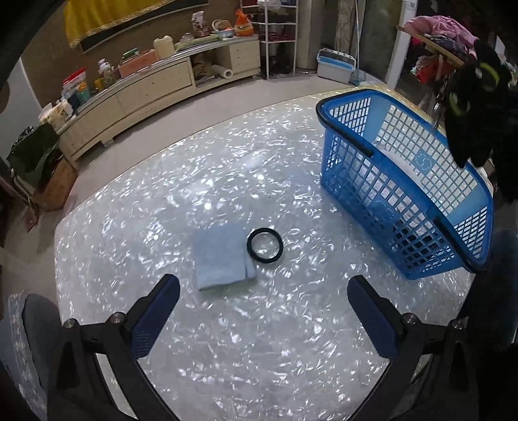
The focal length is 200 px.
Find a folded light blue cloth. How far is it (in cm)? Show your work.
Location: (222, 257)
Endpoints: (193, 261), (246, 249)
Apparent span = √((246 - 193)² + (261 - 249)²) = 54 px
Physical span ≈ 7.1 cm
Distance = focal length · physical span / apparent span = 200 · 7.1 / 54 = 26.3 cm
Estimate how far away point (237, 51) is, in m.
1.128
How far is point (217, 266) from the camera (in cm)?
23.7
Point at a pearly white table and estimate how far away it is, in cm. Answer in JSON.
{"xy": [226, 339], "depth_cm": 20.1}
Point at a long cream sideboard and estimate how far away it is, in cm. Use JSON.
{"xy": [145, 87], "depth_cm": 96.5}
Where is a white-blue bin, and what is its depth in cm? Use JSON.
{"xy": [335, 65], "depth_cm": 129.7}
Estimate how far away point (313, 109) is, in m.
0.418
